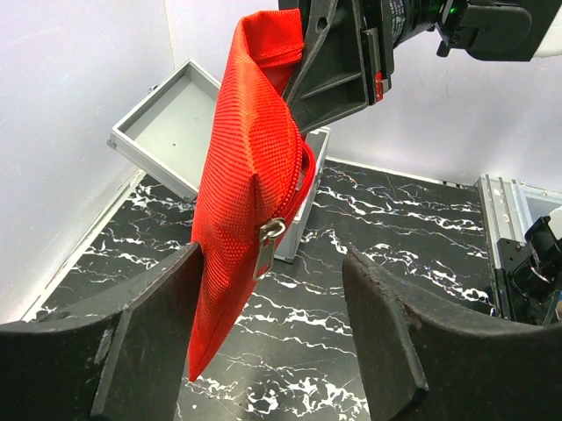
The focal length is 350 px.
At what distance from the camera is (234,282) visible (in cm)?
13.3

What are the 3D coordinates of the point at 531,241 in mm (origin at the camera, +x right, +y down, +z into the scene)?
(399, 45, 528)

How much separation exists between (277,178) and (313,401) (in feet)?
1.430

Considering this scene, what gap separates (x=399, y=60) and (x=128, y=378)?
725mm

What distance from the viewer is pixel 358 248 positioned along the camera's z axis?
0.635m

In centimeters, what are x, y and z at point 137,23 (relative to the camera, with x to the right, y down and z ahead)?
(-26.7, -37.0, 66.4)

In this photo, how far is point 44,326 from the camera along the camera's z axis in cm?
6.4

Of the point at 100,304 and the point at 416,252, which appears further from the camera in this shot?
the point at 416,252

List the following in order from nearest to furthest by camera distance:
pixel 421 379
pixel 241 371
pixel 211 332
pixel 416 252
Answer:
1. pixel 421 379
2. pixel 211 332
3. pixel 241 371
4. pixel 416 252

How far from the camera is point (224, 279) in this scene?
0.134 m

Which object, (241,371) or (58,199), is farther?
(58,199)

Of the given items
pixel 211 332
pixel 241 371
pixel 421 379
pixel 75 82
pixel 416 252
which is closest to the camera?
pixel 421 379

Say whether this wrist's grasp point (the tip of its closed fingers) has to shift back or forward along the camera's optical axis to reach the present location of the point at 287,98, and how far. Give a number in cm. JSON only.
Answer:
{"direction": "forward", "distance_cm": 7.1}

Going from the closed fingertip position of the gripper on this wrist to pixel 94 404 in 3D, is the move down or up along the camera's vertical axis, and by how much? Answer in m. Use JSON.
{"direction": "down", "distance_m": 0.019}

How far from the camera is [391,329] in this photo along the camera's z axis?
87 millimetres

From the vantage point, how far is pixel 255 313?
540mm

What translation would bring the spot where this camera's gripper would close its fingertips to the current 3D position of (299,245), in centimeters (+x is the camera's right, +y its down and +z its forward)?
(4.8, 4.1, 48.5)

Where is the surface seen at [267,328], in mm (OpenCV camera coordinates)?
(-11, 177, 525)

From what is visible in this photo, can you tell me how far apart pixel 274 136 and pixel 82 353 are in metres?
0.090

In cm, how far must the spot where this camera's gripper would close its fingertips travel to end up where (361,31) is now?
17.1

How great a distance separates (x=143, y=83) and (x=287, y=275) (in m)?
0.506

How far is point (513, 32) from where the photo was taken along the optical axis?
0.862ft

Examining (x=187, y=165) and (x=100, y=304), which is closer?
(x=100, y=304)

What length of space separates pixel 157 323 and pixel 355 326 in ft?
0.231

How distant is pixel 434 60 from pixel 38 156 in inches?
27.71

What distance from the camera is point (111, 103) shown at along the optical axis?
65.0 centimetres

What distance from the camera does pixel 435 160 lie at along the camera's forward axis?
784 millimetres
